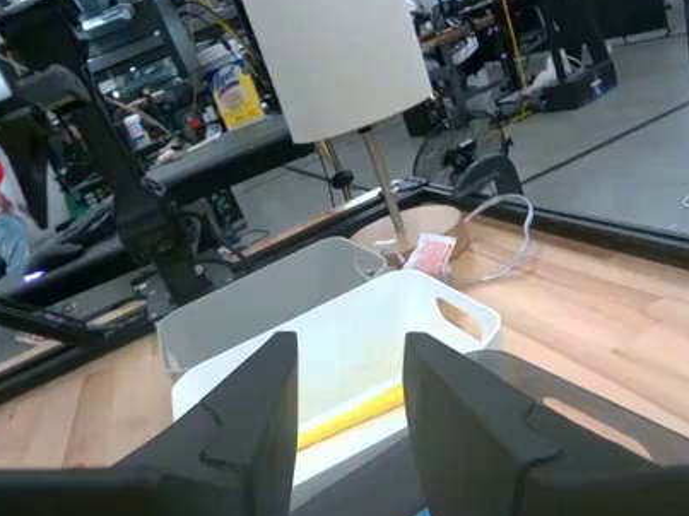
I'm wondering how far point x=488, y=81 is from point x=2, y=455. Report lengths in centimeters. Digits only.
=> 512.5
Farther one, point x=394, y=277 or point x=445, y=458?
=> point x=394, y=277
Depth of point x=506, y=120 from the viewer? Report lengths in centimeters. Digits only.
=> 438.3
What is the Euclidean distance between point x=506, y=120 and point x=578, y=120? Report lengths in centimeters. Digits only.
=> 61.1
